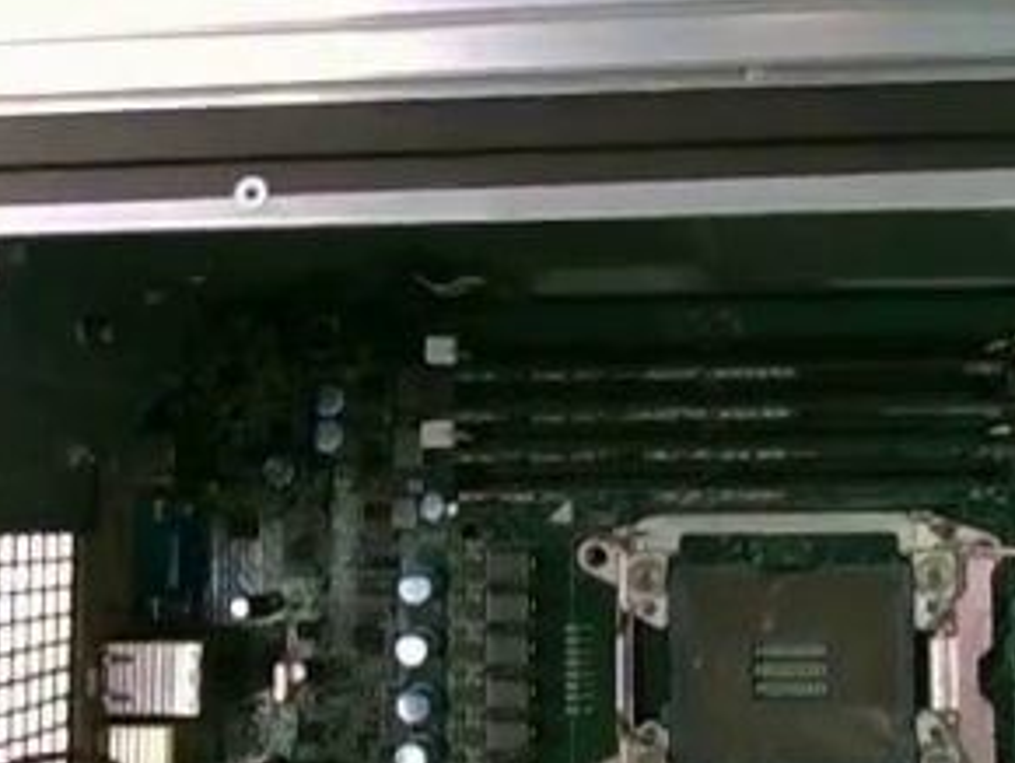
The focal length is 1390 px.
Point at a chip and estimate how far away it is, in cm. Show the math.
Pixel: (789, 663)
Opposite edges: (669, 672), (914, 668)
Apparent span = sqrt((914 - 669)^2 + (672 - 668)^2) = 245 px
Actual span: about 5.9 cm
Depth = focal length * actual span / apparent span = 1390 * 5.9 / 245 = 33.5 cm
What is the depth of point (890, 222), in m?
0.21
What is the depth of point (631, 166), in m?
0.20
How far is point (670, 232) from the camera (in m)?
0.22
